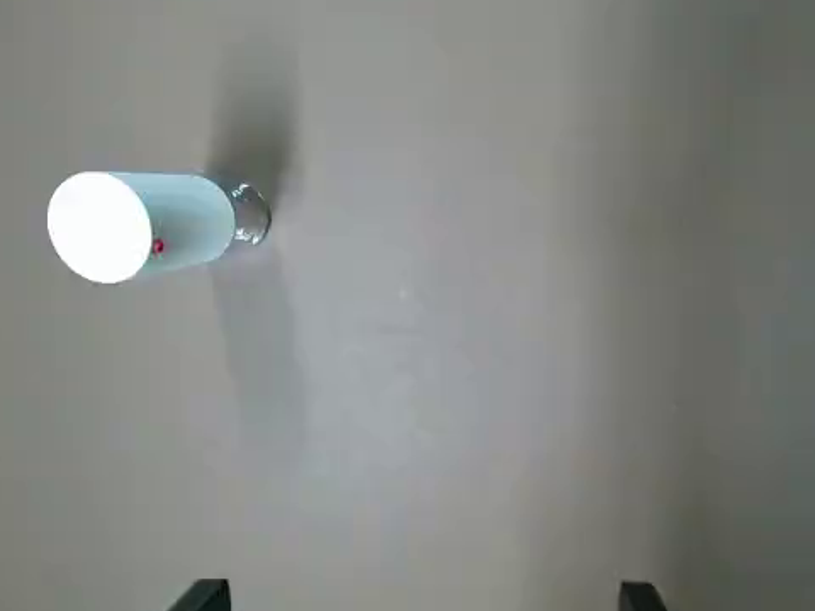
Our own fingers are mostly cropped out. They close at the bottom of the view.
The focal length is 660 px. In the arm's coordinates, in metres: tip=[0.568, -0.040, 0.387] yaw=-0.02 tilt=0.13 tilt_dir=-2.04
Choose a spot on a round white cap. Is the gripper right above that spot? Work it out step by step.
Round white cap: pixel (97, 219)
Where the gripper would land: (489, 324)
Gap right in the picture ≈ -0.203 m
Gap up in the picture ≈ 0.086 m
Picture right, in the arm's axes = (cos(yaw), sin(yaw)) = (cos(-0.02), sin(-0.02)) = (1.000, -0.020)
Picture up, in the arm's axes = (-sin(yaw), cos(yaw)) = (0.020, 1.000)
Move = gap right · picture right + gap up · picture up = -0.203 · (1.000, -0.020) + 0.086 · (0.020, 1.000) = (-0.201, 0.090) m
New position = tip + move = (0.568, -0.040) + (-0.201, 0.090) = (0.367, 0.050) m
Length of the move = √((-0.201)² + 0.090²) = 0.220 m
Lined up (within 0.02 m)? 0.220 ≥ 0.02, so no
